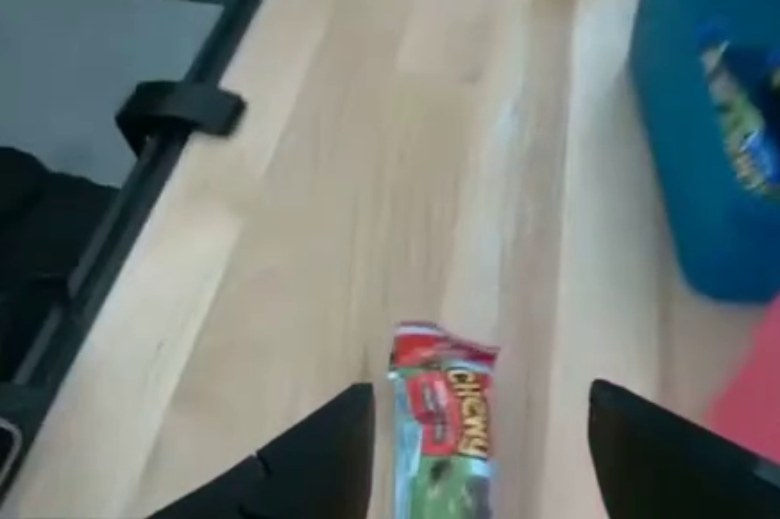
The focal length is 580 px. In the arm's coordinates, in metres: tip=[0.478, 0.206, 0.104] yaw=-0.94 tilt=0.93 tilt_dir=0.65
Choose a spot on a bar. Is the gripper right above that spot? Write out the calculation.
Bar: pixel (448, 491)
Spot straight below the gripper: (465, 509)
Gap right in the picture ≈ -0.005 m
Gap up in the picture ≈ 0.005 m
Picture right, in the arm's axes = (cos(yaw), sin(yaw)) = (cos(-0.94), sin(-0.94)) = (0.590, -0.808)
Picture up, in the arm's axes = (-sin(yaw), cos(yaw)) = (0.808, 0.590)
Move = gap right · picture right + gap up · picture up = -0.005 · (0.590, -0.808) + 0.005 · (0.808, 0.590) = (0.001, 0.007) m
Goal = tip + move = (0.478, 0.206) + (0.001, 0.007) = (0.479, 0.213) m
Distance to move = √(0.001² + 0.007²) = 0.007 m
Lined up (within 0.02 m)? 0.007 < 0.02, so yes
